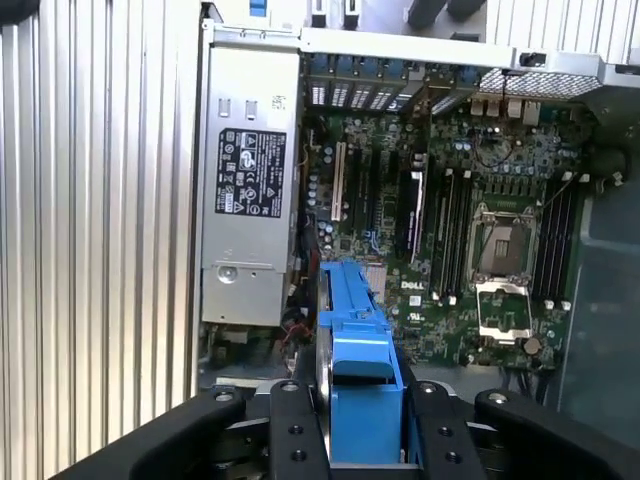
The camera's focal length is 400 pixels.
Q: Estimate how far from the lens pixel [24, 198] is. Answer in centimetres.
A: Approximately 45.8 centimetres.
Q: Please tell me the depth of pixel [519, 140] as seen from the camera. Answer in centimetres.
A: Approximately 44.1 centimetres.
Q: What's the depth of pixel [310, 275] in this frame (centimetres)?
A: Approximately 38.9 centimetres.
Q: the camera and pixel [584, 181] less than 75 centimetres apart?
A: Yes.
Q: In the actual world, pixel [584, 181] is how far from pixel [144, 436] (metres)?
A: Approximately 0.499 metres.
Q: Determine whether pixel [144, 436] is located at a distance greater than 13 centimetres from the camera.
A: No.
